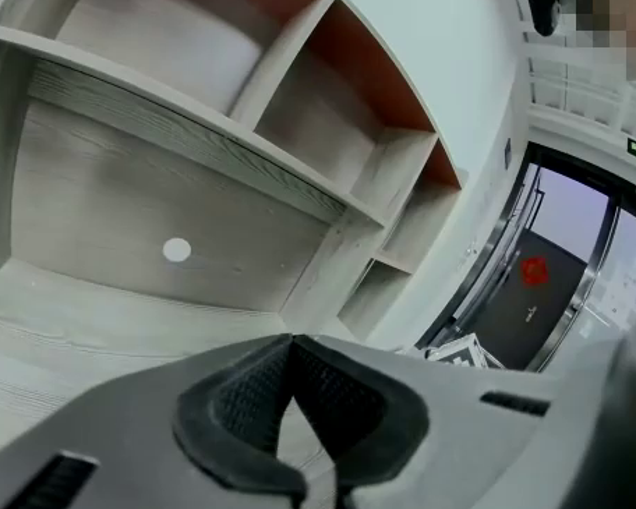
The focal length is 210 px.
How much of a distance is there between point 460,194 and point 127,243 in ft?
2.586

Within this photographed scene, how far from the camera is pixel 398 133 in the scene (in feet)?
1.336

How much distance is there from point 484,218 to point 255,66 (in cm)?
187.3

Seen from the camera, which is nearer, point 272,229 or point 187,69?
point 187,69

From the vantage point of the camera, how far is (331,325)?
0.652 m

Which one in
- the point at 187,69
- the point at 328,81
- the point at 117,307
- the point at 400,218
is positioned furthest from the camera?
the point at 400,218

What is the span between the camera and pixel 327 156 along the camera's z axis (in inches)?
15.64

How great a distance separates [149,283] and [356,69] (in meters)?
0.540

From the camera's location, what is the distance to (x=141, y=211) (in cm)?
26.0

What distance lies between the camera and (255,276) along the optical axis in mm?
455

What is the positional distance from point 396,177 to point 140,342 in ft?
1.780

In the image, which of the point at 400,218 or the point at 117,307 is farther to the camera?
the point at 400,218

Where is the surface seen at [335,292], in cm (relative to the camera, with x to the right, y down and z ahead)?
(3.7, 8.0, 44.7)

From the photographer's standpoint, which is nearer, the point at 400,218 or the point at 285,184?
the point at 285,184

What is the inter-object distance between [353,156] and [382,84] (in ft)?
0.543

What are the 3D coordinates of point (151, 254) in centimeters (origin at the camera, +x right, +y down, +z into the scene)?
(-29.1, 0.5, 30.3)

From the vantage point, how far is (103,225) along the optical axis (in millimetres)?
232

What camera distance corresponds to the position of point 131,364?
0.212 m

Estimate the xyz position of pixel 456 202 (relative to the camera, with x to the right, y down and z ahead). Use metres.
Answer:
(0.397, -0.139, 0.539)

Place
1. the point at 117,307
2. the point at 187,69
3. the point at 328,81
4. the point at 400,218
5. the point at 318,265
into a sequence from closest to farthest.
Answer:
the point at 187,69 < the point at 117,307 < the point at 328,81 < the point at 318,265 < the point at 400,218

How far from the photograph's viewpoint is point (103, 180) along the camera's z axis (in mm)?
202

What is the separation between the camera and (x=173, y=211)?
0.290 metres

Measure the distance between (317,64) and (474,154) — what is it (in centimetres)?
89.1
